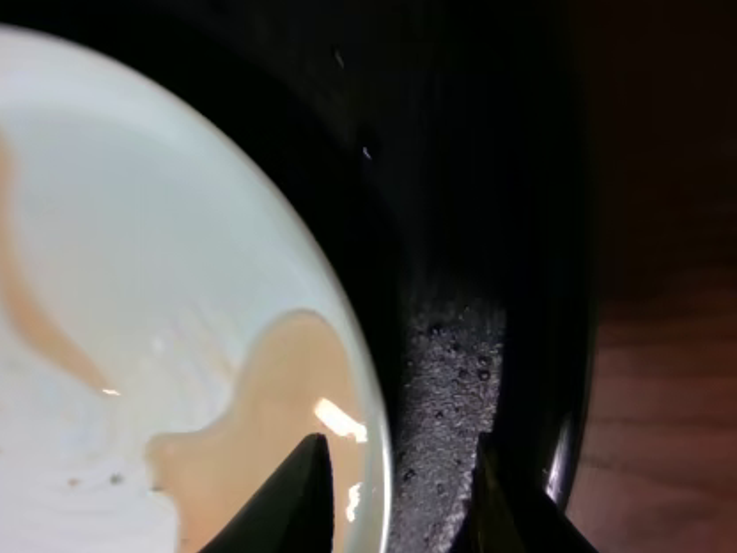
fingertip-to-plate at pixel <0, 417> distance	12.8 cm
